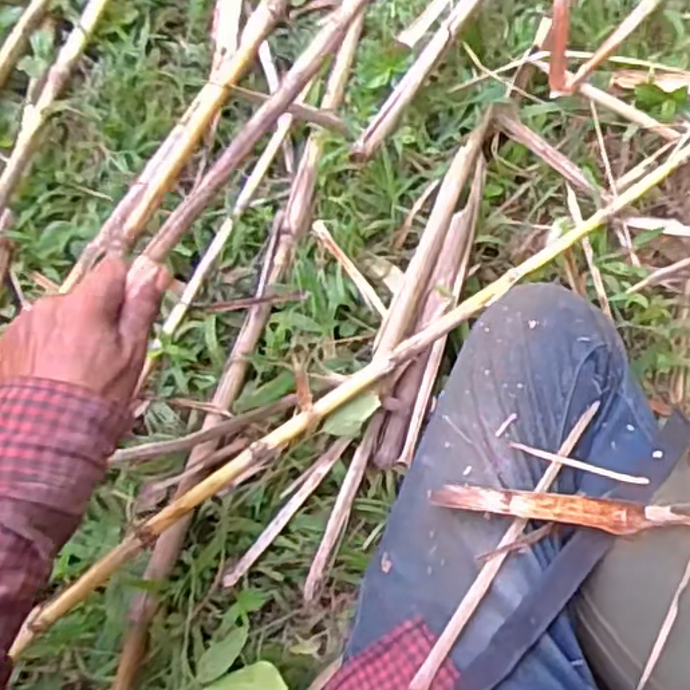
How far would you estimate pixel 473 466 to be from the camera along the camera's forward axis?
0.534 m

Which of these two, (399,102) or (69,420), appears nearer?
(69,420)

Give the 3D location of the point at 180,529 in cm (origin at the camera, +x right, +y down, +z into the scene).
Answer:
(-12.3, 14.3, 62.4)

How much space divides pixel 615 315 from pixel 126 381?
388mm

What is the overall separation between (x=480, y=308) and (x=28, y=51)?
48.5 centimetres

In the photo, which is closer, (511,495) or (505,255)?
(511,495)

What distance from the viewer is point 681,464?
545 mm

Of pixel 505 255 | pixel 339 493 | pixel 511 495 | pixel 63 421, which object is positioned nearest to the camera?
pixel 63 421

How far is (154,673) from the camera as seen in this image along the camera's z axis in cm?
60.2

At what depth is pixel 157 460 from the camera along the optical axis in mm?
639

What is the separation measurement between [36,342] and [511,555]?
0.324 m

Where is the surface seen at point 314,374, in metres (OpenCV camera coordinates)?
(-0.021, 0.023, 0.604)

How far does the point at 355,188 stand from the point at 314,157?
5.2 centimetres

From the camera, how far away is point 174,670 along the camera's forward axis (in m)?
0.586

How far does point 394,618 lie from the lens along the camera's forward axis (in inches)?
20.99

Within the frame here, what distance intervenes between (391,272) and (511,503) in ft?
0.816

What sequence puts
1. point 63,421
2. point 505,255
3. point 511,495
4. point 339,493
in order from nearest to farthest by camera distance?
point 63,421
point 511,495
point 339,493
point 505,255

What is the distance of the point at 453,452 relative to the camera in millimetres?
546

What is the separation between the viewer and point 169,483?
24.52 inches

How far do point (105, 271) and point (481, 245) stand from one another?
335 millimetres

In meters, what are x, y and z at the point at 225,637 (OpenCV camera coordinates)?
(-0.081, 0.209, 0.571)

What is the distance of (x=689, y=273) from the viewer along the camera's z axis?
0.620 metres

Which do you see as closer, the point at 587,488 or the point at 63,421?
the point at 63,421
